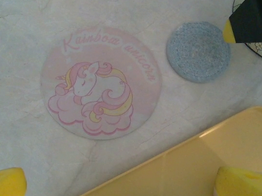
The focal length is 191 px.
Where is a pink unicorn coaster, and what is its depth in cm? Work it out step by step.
Position in the image: (101, 83)
Edge pixels: (44, 64), (157, 102)
Size in pixels = √((157 − 44)² + (102 − 64)²) = 119 px
True size ≈ 18.3 cm
Depth = focal length × true size / size in pixels = 191 × 18.3 / 119 = 29.4 cm
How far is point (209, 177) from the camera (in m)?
0.272
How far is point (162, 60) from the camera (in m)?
0.305
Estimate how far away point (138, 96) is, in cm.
29.0
